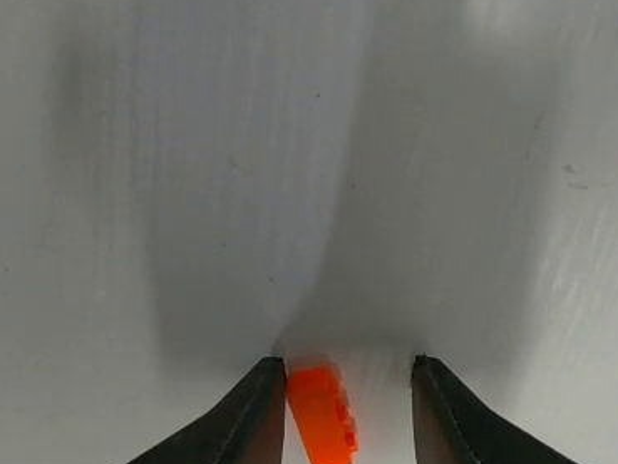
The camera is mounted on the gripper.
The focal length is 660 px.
Operator: Find the distance between the surface at [422, 25] and the camera.
Robot: 0.119 metres
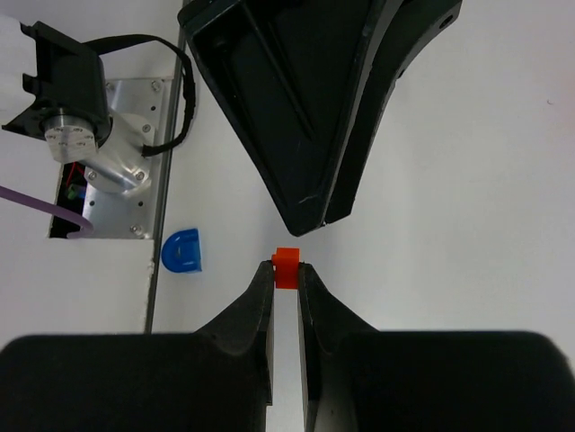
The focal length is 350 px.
Operator: Find the distance between the surface at [193, 30] and the camera.
Robot: 0.114 metres
